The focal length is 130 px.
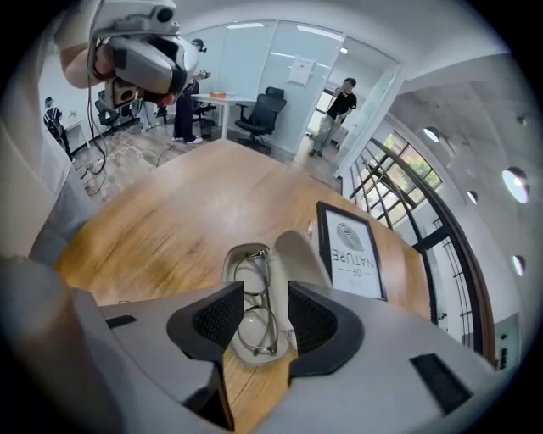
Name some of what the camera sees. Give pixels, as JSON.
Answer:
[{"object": "glasses", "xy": [254, 301]}]

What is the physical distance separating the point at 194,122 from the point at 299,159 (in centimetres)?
270.6

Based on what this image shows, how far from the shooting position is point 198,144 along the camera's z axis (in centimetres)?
190.8

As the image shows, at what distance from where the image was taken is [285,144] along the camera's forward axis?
2552mm

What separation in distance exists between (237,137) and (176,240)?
2.776m

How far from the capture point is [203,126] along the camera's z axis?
2043mm

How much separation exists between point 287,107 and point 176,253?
9.314 feet

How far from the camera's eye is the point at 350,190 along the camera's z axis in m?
2.059

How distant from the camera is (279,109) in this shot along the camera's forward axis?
5.887 ft

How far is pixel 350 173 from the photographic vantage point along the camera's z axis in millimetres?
2409

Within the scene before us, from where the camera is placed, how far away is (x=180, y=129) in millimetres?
1698

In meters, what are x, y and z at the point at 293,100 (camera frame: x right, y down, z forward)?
(0.420, -2.163, 1.862)

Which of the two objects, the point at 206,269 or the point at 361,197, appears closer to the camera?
the point at 206,269

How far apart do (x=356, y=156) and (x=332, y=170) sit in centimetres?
68.0

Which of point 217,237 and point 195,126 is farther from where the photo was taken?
point 195,126

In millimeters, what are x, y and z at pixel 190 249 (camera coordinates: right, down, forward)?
(-141, 57, 202)

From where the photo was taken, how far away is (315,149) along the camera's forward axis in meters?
2.923

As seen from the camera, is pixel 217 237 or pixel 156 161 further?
pixel 156 161
